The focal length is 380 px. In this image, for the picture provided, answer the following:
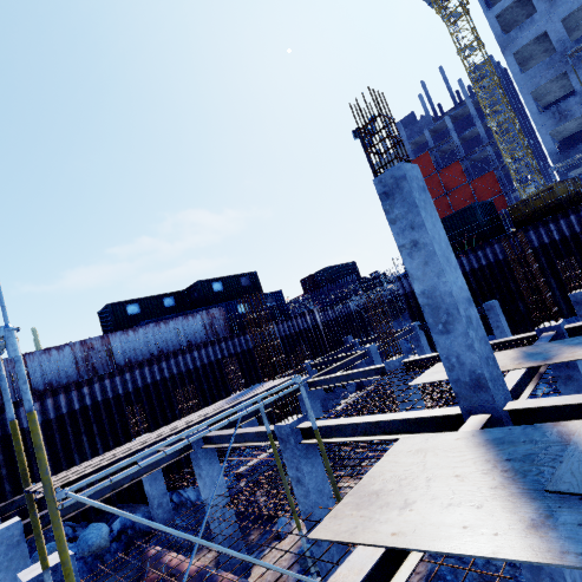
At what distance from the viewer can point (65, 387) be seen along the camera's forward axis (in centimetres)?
1971

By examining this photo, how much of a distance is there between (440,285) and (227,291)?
2807 cm

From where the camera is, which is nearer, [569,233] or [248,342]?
[569,233]

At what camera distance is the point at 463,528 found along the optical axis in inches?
132

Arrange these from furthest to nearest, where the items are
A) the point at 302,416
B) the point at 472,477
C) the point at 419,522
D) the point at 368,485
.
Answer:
1. the point at 302,416
2. the point at 368,485
3. the point at 472,477
4. the point at 419,522

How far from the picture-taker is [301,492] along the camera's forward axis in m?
9.23

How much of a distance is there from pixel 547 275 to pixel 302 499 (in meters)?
17.9

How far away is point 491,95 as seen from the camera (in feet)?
182

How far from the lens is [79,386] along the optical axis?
20046 mm

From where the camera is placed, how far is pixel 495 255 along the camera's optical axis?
21.1 m

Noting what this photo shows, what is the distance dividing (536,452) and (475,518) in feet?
4.04

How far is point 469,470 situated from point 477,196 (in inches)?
2381

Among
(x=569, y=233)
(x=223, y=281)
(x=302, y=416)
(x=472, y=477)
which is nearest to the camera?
(x=472, y=477)

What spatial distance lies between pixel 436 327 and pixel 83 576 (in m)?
16.1

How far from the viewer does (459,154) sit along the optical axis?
58160 millimetres

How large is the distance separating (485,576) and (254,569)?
7.55 meters

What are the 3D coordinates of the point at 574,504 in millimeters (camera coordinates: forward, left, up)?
(3062, -2369, -1774)

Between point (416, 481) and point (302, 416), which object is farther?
point (302, 416)

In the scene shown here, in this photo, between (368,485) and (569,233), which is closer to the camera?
(368,485)

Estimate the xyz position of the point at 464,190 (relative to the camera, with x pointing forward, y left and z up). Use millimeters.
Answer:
(56903, -27686, 16053)

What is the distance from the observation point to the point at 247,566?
41.7 ft

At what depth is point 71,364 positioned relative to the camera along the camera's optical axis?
2222 cm

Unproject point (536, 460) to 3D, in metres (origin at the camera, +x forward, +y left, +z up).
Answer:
(3.88, -2.60, -1.78)
